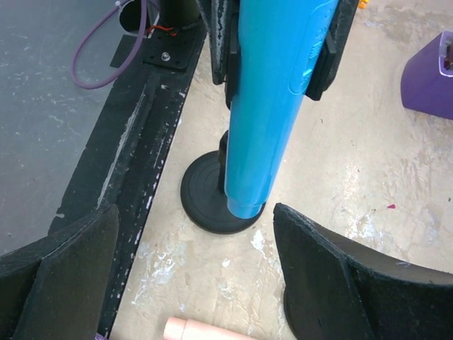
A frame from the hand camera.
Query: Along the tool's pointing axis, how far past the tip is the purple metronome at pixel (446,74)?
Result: 267mm
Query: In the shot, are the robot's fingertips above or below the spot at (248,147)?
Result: below
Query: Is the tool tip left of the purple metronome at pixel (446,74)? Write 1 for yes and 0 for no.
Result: 1
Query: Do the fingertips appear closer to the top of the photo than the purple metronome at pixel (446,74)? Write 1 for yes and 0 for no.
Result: 0
